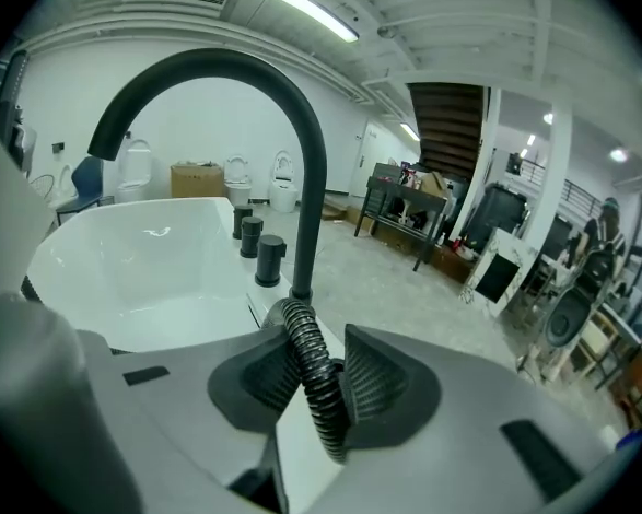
In this image, the depth of pixel <477, 215> is roughly one hundred sixty-three centimetres.
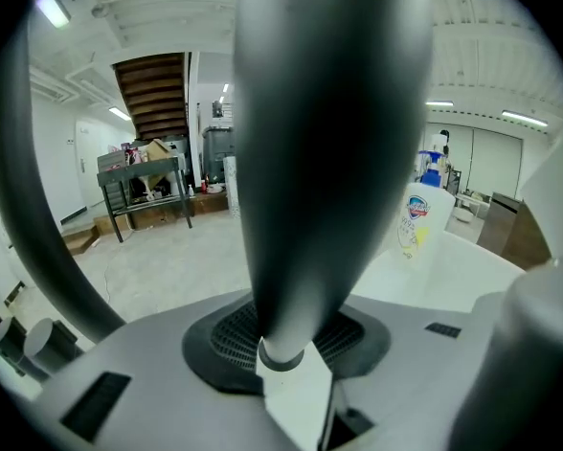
In this image, the depth of pixel <172, 108> is roughly two hundred six centimetres.
